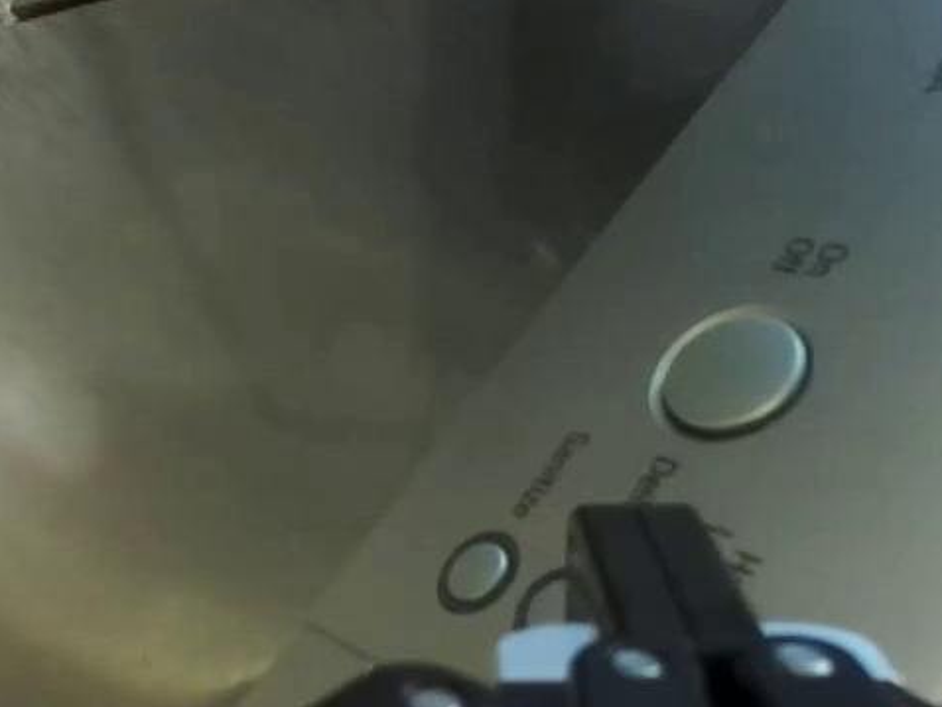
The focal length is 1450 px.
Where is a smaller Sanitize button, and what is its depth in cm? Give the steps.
Location: (477, 572)
Edge pixels: (443, 607), (512, 538)
Size in pixels = √((512 − 443)² + (607 − 538)²) = 98 px
Real size ≈ 1.4 cm
Depth = focal length × real size ÷ size in pixels = 1450 × 1.4 ÷ 98 = 20.7 cm
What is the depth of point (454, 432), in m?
0.227
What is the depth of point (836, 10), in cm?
24.1
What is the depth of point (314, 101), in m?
0.407
